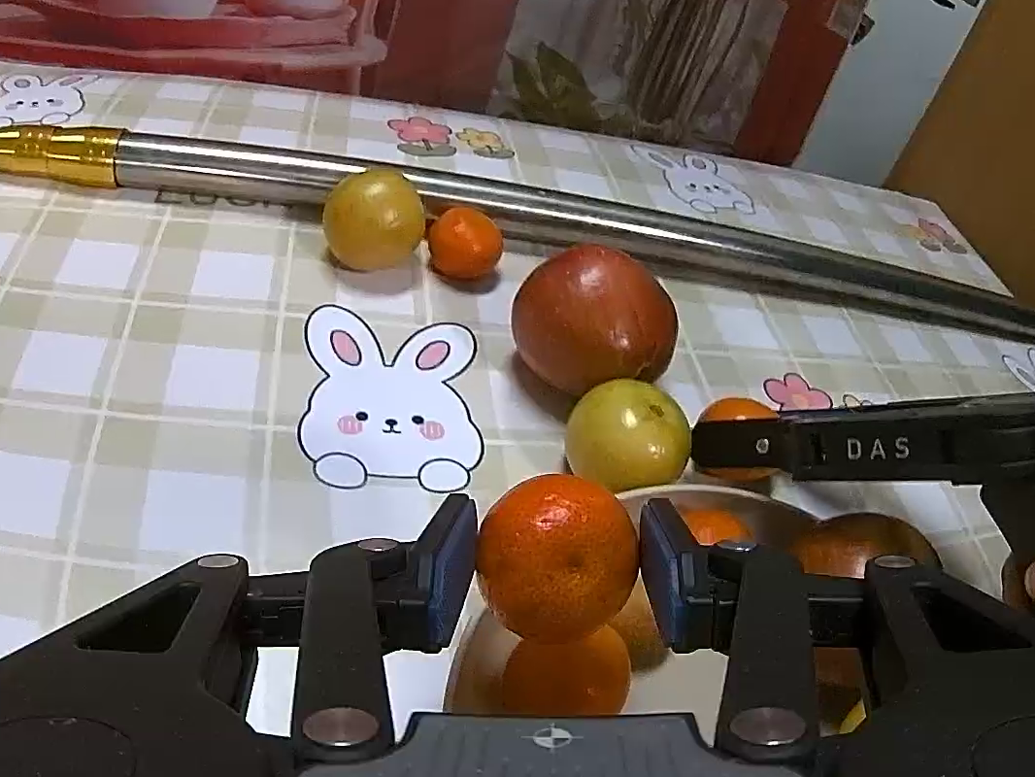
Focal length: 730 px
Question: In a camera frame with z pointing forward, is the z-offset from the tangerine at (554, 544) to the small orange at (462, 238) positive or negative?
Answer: positive

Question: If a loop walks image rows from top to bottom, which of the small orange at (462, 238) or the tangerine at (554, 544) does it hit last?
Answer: the tangerine

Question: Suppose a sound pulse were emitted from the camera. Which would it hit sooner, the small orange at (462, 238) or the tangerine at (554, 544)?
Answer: the tangerine

